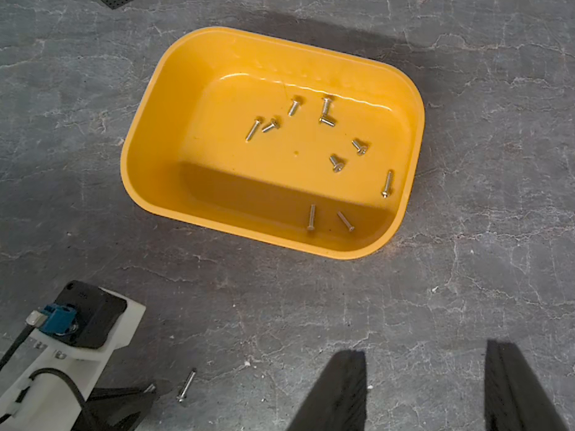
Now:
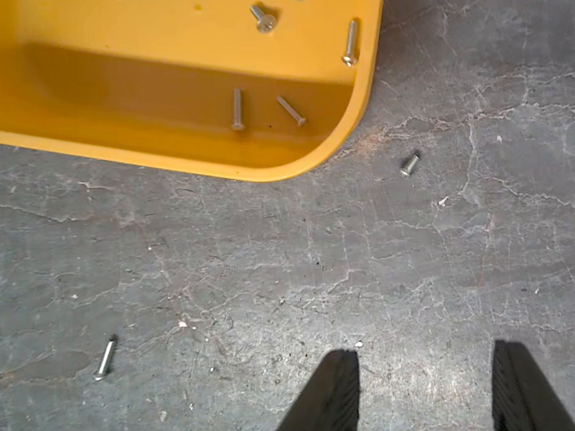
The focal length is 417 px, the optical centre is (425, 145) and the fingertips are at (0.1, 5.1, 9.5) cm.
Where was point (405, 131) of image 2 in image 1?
[414, 241]
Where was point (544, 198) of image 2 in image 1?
[498, 292]
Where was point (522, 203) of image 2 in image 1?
[484, 295]
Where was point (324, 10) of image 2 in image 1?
[372, 163]
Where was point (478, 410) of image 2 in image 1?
out of view
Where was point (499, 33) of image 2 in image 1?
[475, 188]
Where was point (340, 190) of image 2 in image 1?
[369, 276]
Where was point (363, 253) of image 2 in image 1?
[379, 320]
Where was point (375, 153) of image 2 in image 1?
[394, 254]
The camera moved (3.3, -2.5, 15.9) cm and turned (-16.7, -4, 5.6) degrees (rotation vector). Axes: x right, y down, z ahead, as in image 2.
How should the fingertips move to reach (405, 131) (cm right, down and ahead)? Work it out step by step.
In image 1: (414, 241)
Lens distortion: small
Corrected for the turn = (414, 241) rotated by (16.7, 4, -5.6) degrees = (447, 117)
Shift in x = 447 − 405 = 42 px
Pixels from centre = 447 − 425 = 22 px
Depth = (focal length × move right − pixels from centre × move ahead) ÷ shift = (417 × 3.3 − 22 × 15.9) ÷ 42 = (1376.1 − 349.8) ÷ 42 = 1026.3 ÷ 42 = 24.4 cm
Right of the camera = (x − centre x) × depth ÷ focal length = (405 − 425) × 24.4 ÷ 417 = -1.2 cm
Down from the camera = (y − centre y) × depth ÷ focal length = (131 − 145) × 24.4 ÷ 417 = -0.8 cm
Offset = (right, down, depth) − fingertips = (-1.2, -0.8, 24.4) − (0.1, 5.1, 9.5) = (-1.3, -5.9, 14.9) cm
If I closed now, would that point be between the fingertips? no
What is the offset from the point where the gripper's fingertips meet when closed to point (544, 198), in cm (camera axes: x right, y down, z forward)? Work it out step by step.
In image 1: (498, 292)
Lens distortion: small, but non-square pixels can throw off triangulation
Estimated depth ≈ 24.4 cm
Right of the camera ≈ 7.0 cm
Down from the camera ≈ 2.9 cm
Offset = (right, down, depth) − fingertips = (7.0, 2.9, 24.4) − (0.1, 5.1, 9.5) = (6.9, -2.2, 14.9) cm
If I closed now, would that point be between the fingertips? no
